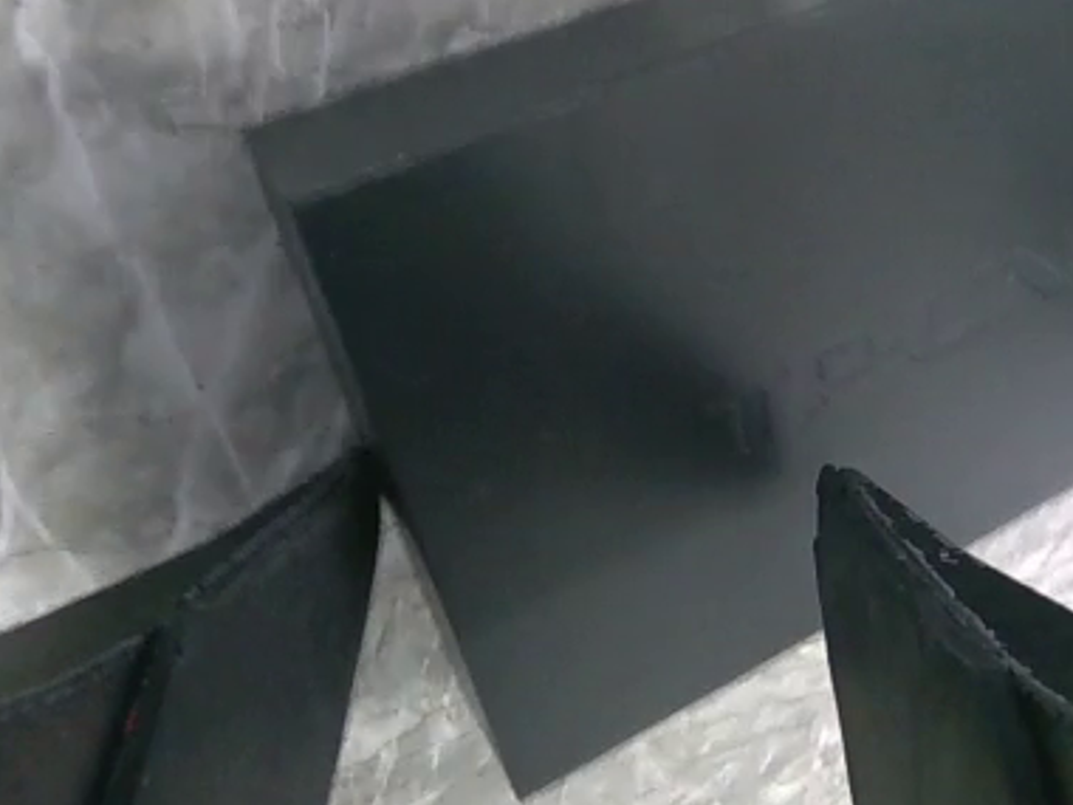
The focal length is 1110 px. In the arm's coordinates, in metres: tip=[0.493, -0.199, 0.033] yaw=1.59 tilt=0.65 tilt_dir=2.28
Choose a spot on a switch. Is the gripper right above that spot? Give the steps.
Switch: pixel (817, 264)
Going straight down, the gripper lands at: (599, 485)
Error right in the picture ≈ 0.028 m
Error up in the picture ≈ 0.029 m
Picture right, in the arm's axes = (cos(yaw), sin(yaw)) = (cos(1.59), sin(1.59)) = (-0.019, 1.000)
Picture up, in the arm's axes = (-sin(yaw), cos(yaw)) = (-1.000, -0.019)
Move = error right * picture right + error up * picture up = 0.028 * (-0.019, 1.000) + 0.029 * (-1.000, -0.019) = (-0.030, 0.027) m
Target = tip + move = (0.493, -0.199) + (-0.030, 0.027) = (0.463, -0.172) m
Length of the move = sqrt((-0.030)^2 + 0.027^2) = 0.040 m
Lined up (within 0.02 m)? 0.040 >= 0.02, so no
